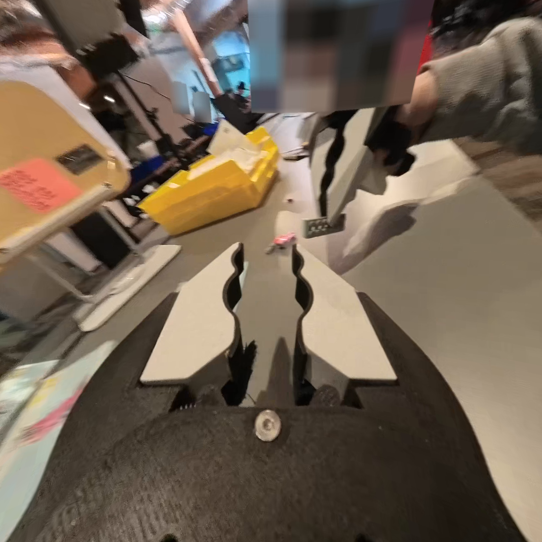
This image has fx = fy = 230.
Next: depth of the spot at pixel (354, 239) minus depth of the spot at pixel (494, 246). Use meters. Roughly is fine. Tell me briefly.
Answer:
About 0.08 m.
What depth would a depth sensor at the camera report for the spot at pixel (435, 72)? Use meters. Roughly is fine. Tell me briefly.
Answer:
Roughly 0.20 m from the viewpoint.
Need the farther of the spot at pixel (125, 226) and the spot at pixel (448, 339) from the camera. Tell me briefly.
Answer:
The farther one is the spot at pixel (125, 226).
Compute the depth of the spot at pixel (223, 205) in camera coordinates. Use meters. Roughly is fine. Tell me briefly.
Answer:
Close to 0.48 m.
Work out how far the spot at pixel (170, 238) is from the camera's viewpoint. Use meters. Roughly is fine. Tell me briefly.
Answer:
Depth: 0.59 m.
